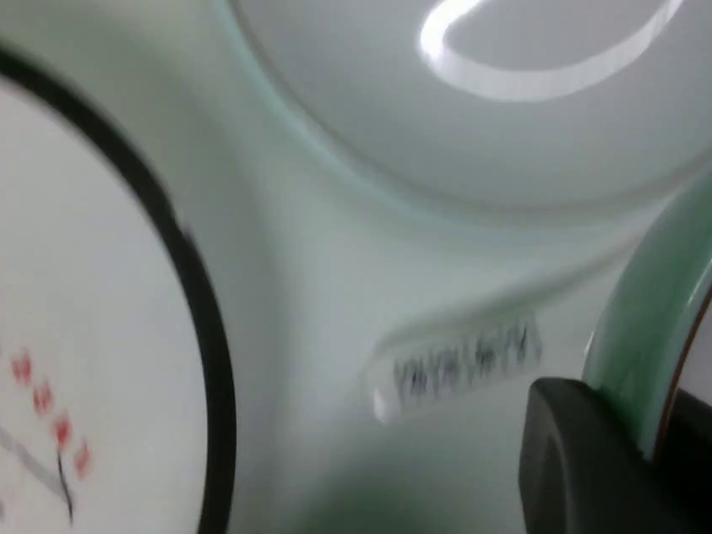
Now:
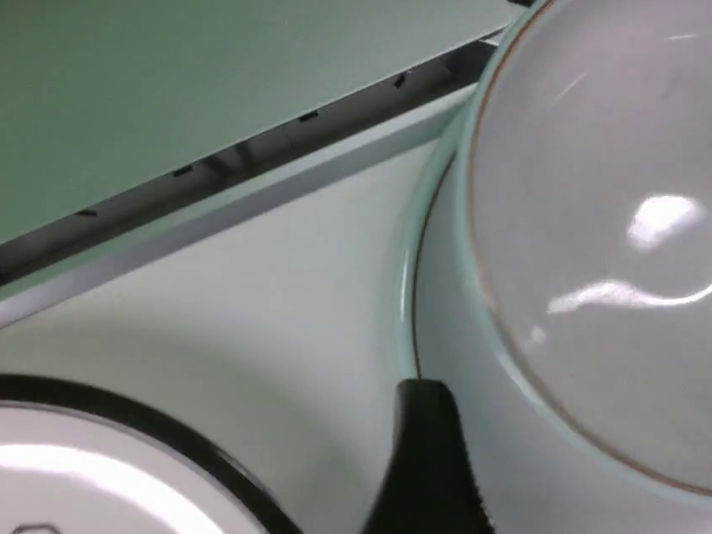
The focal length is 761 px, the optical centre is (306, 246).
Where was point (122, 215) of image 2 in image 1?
out of view
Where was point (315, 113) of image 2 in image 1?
out of view
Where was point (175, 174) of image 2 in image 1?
out of view
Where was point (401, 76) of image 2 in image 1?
out of view
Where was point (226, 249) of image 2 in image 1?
out of view
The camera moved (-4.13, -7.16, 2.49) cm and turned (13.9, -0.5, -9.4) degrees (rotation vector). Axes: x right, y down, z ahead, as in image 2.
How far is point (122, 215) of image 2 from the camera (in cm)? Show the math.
In image 1: out of view, so can't triangulate
Depth: about 19.2 cm
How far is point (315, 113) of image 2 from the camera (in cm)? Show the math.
In image 1: out of view, so can't triangulate
Depth: about 19.7 cm
